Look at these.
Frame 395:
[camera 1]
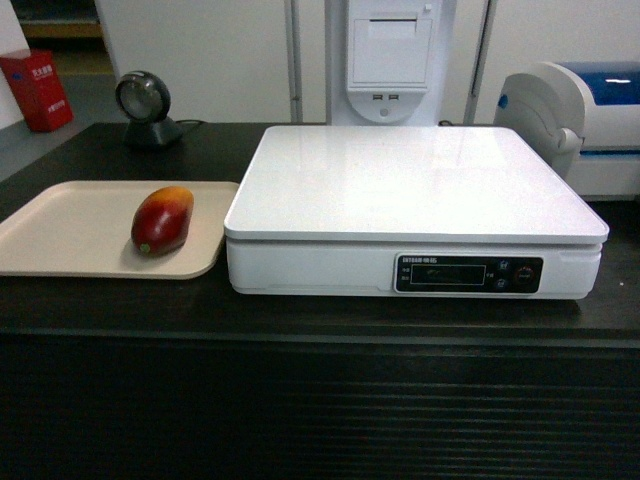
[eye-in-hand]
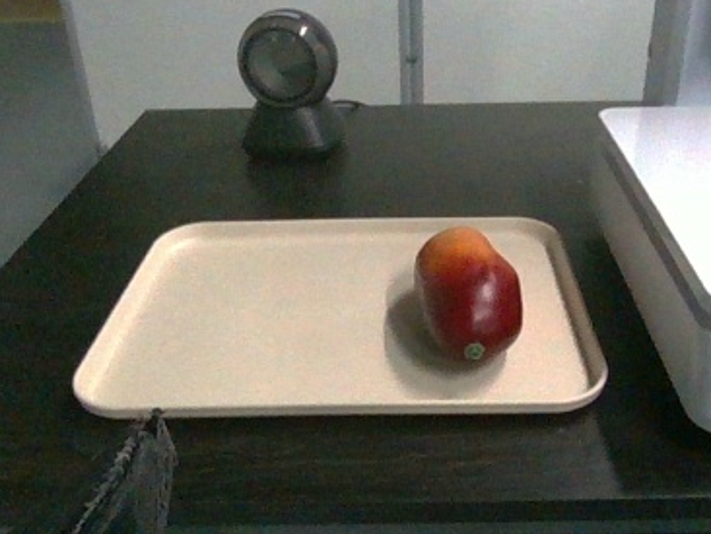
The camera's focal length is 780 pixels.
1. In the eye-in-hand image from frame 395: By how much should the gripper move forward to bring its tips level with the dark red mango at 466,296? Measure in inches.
11.5 inches
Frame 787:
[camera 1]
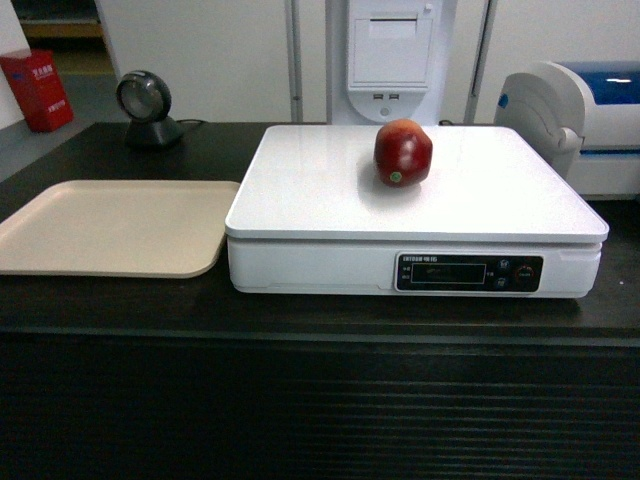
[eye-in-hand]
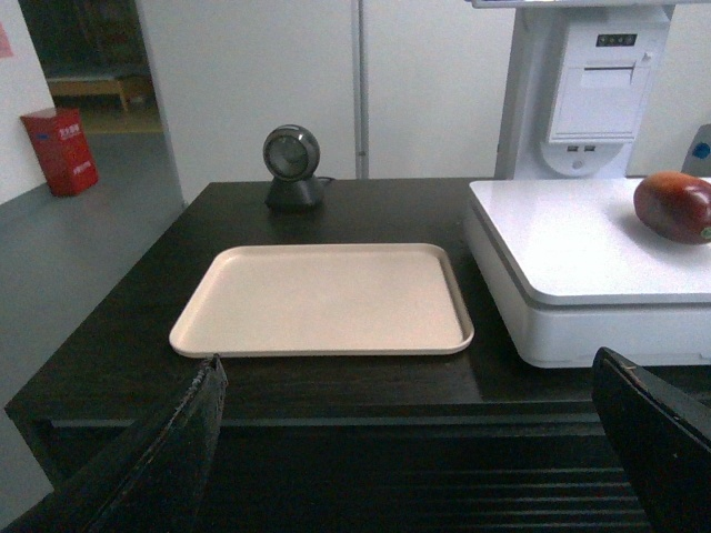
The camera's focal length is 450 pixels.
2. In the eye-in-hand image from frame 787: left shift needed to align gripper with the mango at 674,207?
No
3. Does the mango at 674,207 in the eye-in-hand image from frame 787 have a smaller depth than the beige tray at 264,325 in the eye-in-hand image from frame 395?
Yes
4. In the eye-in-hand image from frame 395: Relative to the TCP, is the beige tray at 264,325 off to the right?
No
